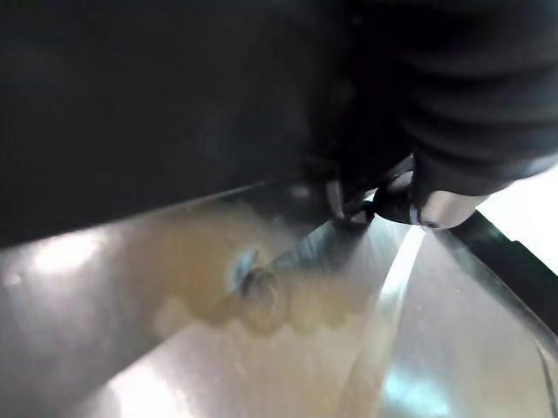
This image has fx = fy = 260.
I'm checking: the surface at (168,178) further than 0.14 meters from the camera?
nope
